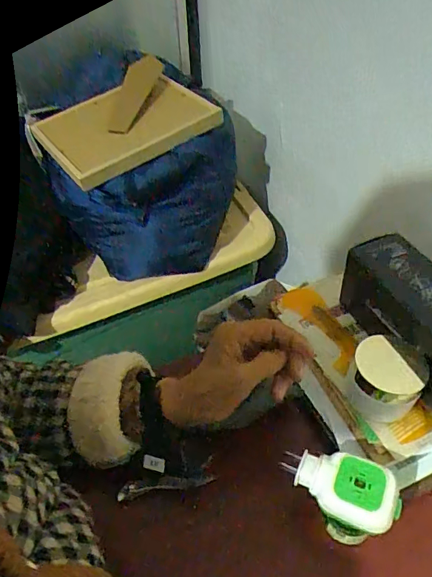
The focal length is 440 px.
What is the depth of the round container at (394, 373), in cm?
43.0
